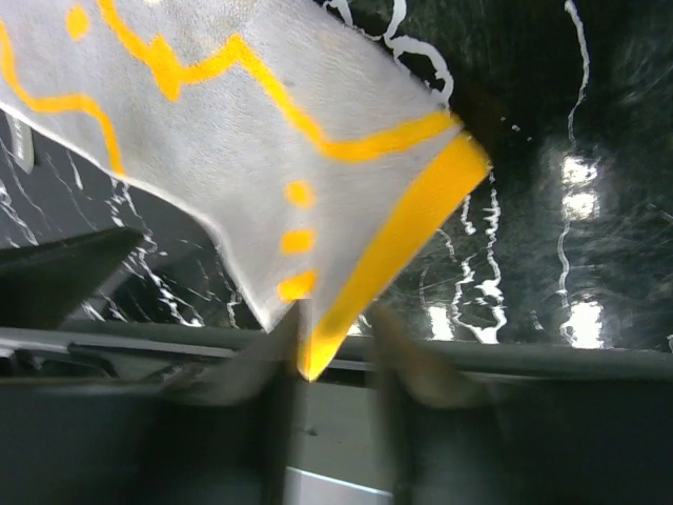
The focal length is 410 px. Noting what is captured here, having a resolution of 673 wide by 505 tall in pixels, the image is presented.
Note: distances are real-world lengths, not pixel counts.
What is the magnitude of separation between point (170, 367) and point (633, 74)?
37.0 cm

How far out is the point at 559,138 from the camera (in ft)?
0.459

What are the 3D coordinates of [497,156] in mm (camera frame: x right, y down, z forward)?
(58, -37, 152)

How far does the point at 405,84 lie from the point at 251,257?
118 millimetres

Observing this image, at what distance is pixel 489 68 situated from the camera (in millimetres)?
137

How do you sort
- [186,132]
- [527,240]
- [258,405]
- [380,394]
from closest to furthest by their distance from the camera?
[258,405], [380,394], [527,240], [186,132]

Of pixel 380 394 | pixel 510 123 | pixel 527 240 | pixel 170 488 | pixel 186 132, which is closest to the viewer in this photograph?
pixel 170 488

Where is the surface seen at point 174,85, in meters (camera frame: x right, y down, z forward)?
(-0.075, -0.077, 0.183)

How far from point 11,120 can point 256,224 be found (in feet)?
0.615

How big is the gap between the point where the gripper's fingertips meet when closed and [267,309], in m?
0.088

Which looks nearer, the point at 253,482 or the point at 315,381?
the point at 253,482

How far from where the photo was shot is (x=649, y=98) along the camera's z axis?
0.124m

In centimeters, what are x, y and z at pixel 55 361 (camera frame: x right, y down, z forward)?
(-31.2, 11.4, 44.6)

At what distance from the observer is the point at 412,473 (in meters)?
0.062

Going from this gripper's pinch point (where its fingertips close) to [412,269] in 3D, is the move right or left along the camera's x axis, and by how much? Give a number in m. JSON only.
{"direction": "right", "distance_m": 0.036}

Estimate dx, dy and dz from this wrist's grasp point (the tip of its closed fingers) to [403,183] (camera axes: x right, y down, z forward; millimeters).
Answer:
(25, -47, 6)

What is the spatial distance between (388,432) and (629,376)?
0.525 ft

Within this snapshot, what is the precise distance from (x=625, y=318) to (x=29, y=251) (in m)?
0.255

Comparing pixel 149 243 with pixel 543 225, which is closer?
pixel 543 225

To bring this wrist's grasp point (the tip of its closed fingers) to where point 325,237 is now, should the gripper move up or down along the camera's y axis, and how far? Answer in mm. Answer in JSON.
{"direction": "up", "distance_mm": 28}

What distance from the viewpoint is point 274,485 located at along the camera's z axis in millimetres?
79

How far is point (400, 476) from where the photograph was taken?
0.070 m

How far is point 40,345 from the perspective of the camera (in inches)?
18.50

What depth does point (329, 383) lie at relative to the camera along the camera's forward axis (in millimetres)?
277

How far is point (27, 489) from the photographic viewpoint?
2.9 cm

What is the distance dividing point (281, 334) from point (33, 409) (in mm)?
77

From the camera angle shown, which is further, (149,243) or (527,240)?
(149,243)
